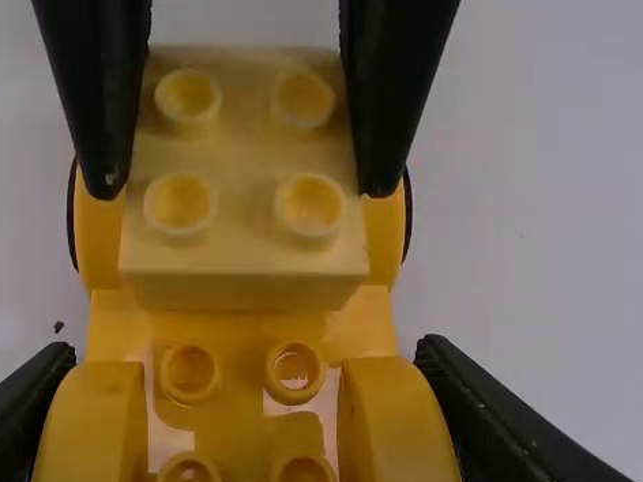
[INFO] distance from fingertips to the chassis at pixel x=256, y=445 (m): 0.017
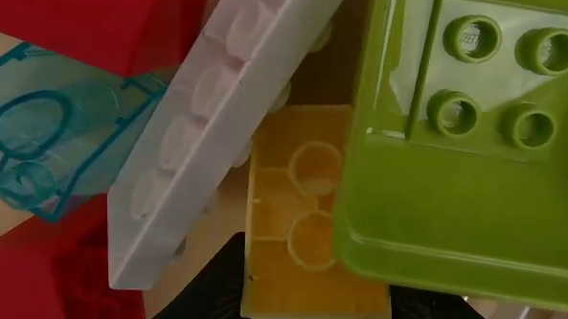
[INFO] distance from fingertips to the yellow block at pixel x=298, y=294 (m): 0.016
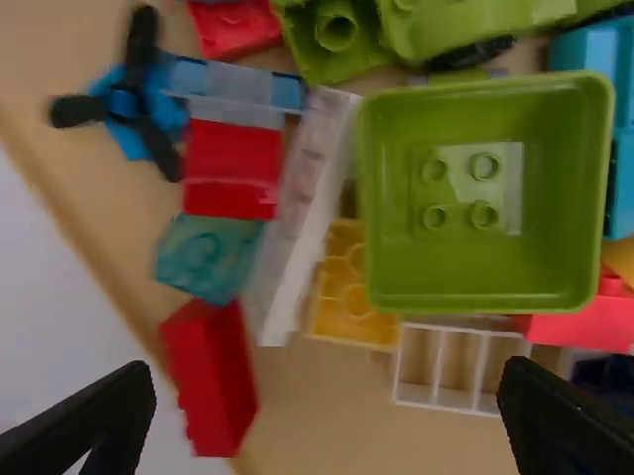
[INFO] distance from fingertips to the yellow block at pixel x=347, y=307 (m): 0.048
